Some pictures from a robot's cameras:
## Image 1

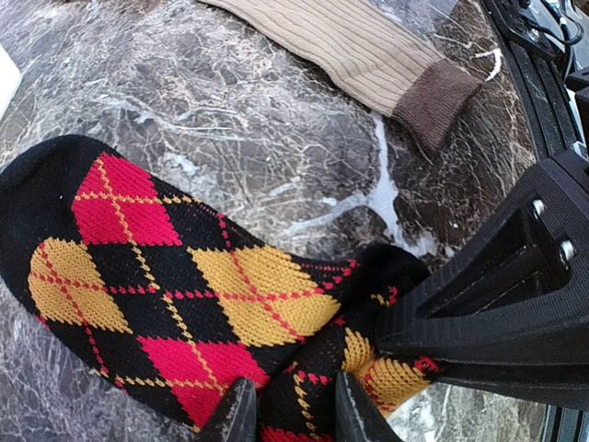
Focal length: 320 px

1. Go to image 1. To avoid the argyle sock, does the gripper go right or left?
right
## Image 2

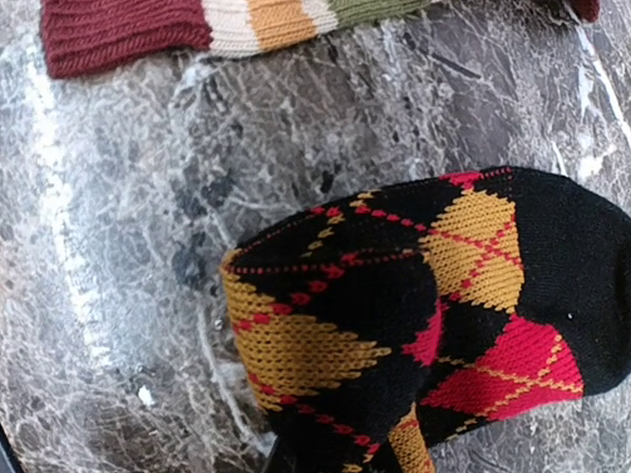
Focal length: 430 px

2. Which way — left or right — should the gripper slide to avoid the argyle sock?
left
